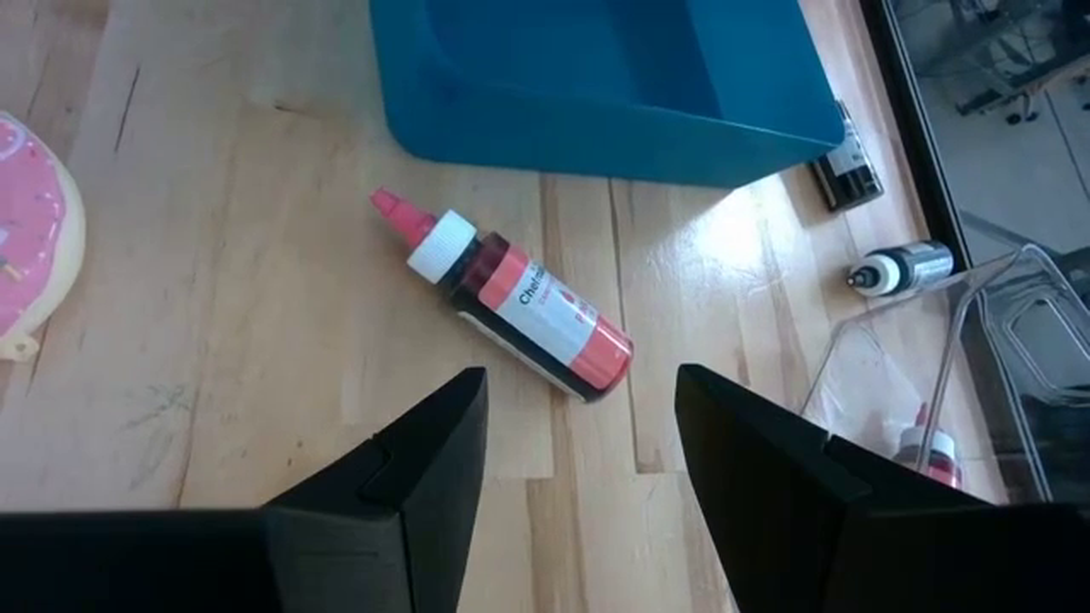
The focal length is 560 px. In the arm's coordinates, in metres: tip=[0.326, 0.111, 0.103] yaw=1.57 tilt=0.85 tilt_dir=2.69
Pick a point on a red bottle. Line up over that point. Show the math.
Red bottle: pixel (501, 288)
Going straight down, the gripper lands at: (432, 458)
Error right in the picture ≈ 0.013 m
Error up in the picture ≈ 0.059 m
Picture right, in the arm's axes = (cos(yaw), sin(yaw)) = (cos(1.57), sin(1.57)) = (0.001, 1.000)
Picture up, in the arm's axes = (-sin(yaw), cos(yaw)) = (-1.000, 0.001)
Move = error right · picture right + error up · picture up = 0.013 · (0.001, 1.000) + 0.059 · (-1.000, 0.001) = (-0.059, 0.013) m
Target = tip + move = (0.326, 0.111) + (-0.059, 0.013) = (0.267, 0.124) m
Distance to move = √((-0.059)² + 0.013²) = 0.060 m
Lined up already (within 0.02 m)? 0.060 ≥ 0.02, so no
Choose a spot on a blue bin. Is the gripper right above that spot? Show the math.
Blue bin: pixel (653, 91)
Going straight down, the gripper lands at: (432, 458)
Error right in the picture ≈ 0.123 m
Error up in the picture ≈ 0.227 m
Picture right, in the arm's axes = (cos(yaw), sin(yaw)) = (cos(1.57), sin(1.57)) = (0.001, 1.000)
Picture up, in the arm's axes = (-sin(yaw), cos(yaw)) = (-1.000, 0.001)
Move = error right · picture right + error up · picture up = 0.123 · (0.001, 1.000) + 0.227 · (-1.000, 0.001) = (-0.227, 0.123) m
Target = tip + move = (0.326, 0.111) + (-0.227, 0.123) = (0.099, 0.234) m
Distance to move = √((-0.227)² + 0.123²) = 0.258 m
Lined up (within 0.02 m)? 0.258 ≥ 0.02, so no
